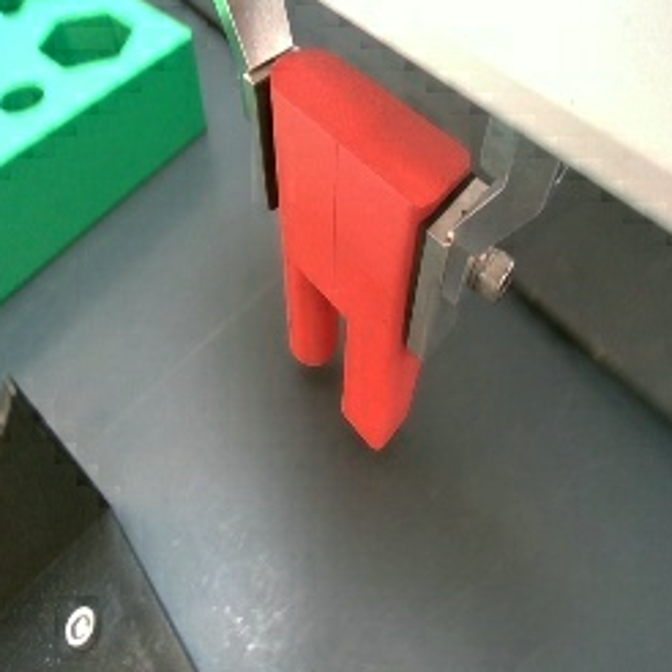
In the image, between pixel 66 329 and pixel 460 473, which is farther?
pixel 66 329

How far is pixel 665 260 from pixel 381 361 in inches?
6.21

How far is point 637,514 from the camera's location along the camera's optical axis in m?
0.189

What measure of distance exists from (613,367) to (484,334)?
6.2cm

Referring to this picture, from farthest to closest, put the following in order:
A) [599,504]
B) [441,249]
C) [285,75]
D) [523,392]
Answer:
[523,392], [599,504], [285,75], [441,249]

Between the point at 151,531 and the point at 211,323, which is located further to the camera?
the point at 211,323

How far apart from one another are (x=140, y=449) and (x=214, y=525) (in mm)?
45

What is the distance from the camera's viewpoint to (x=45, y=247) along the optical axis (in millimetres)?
228

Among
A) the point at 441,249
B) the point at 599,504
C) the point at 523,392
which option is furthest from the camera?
the point at 523,392

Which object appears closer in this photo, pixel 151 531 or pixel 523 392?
pixel 151 531

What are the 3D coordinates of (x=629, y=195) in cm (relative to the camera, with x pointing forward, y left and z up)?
(6.5, -4.5, 1.6)

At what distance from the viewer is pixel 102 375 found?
205mm

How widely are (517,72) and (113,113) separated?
9.16 inches

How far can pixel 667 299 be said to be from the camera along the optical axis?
0.202m

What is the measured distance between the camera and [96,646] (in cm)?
14.9

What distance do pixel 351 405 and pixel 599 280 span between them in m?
0.141

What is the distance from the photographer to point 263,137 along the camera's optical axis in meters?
0.141

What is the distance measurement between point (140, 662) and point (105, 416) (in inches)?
3.33

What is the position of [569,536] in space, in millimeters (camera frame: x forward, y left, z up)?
(183, -100, -65)

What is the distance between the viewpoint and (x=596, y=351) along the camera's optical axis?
0.710 ft

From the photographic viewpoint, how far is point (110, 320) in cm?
22.0

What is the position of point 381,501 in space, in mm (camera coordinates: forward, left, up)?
(185, -20, -54)

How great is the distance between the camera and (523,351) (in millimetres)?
226
